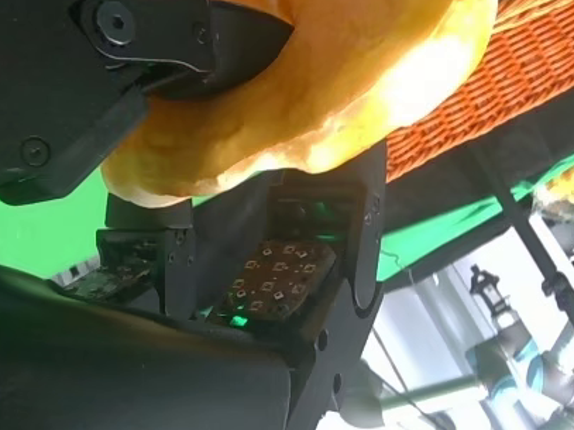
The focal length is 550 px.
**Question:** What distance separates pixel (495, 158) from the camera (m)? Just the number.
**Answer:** 0.89

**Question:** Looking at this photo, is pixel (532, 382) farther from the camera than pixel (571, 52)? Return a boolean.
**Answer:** True

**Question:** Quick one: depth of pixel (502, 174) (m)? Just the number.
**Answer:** 0.88

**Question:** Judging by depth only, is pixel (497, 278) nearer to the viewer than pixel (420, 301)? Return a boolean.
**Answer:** True

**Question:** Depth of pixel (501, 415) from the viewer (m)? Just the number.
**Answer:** 1.61

